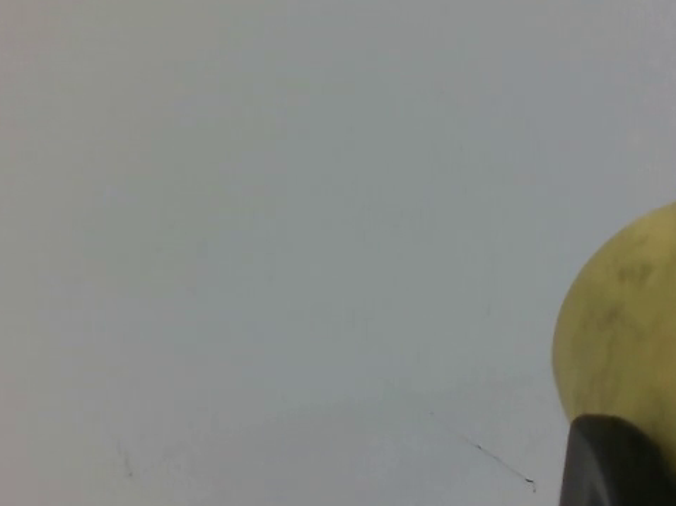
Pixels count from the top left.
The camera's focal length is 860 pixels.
1. Depth to pixel (289, 445), please.
A) 97.2 centimetres
B) 67.3 centimetres
C) 46.6 centimetres
C
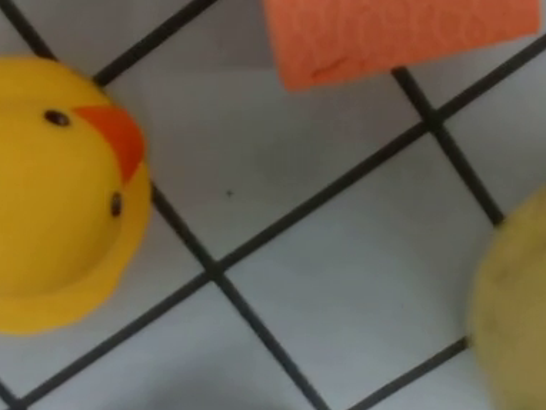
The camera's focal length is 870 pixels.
2. Depth to pixel (223, 279), please.
A) 65.0 centimetres
B) 16.2 centimetres
C) 8.1 centimetres
D) 32.5 centimetres
B
